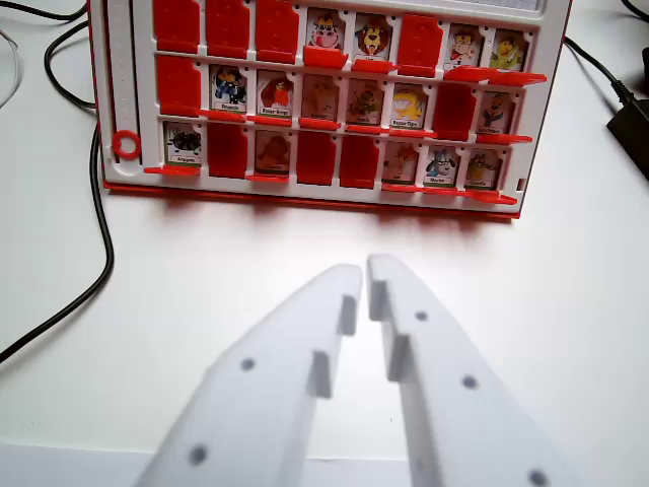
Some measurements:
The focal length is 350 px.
[request] what is distance of the white bench at x=568, y=294 to the camera
[reply] Approximately 250 mm.
[request] What's the camera's distance to the red-and-white flap board at x=322, y=101?
[reply] 247 mm or so.
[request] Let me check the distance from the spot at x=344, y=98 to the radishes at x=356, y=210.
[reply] This photo doesn't show any radishes.
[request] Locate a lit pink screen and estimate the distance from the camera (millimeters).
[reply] The camera can't see the lit pink screen from here.
